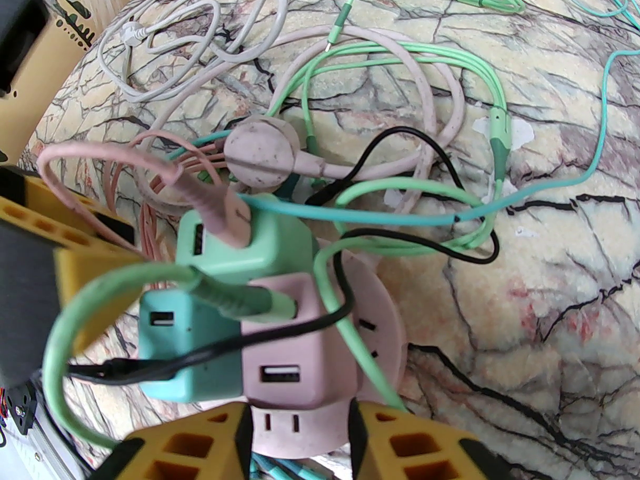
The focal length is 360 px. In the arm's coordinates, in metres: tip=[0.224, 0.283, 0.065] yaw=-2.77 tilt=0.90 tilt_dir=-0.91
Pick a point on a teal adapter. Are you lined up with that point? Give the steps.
Teal adapter: at (174, 323)
Going straight down, the gripper lands at: (311, 389)
Gap right in the picture ≈ -0.046 m
Gap up in the picture ≈ 0.018 m
Picture right, in the arm's axes = (cos(yaw), sin(yaw)) = (cos(-2.77), sin(-2.77)) = (-0.932, -0.363)
Picture up, in the arm's axes = (-sin(yaw), cos(yaw)) = (0.363, -0.932)
Move = gap right × picture right + gap up × picture up = -0.046 × (-0.932, -0.363) + 0.018 × (0.363, -0.932) = (0.049, 0.000) m
New position = tip + move = (0.224, 0.283) + (0.049, 0.000) = (0.273, 0.283) m
Length of the move = √(0.049² + 0.000²) = 0.049 m
Lined up (within 0.02 m)? 0.049 ≥ 0.02, so no
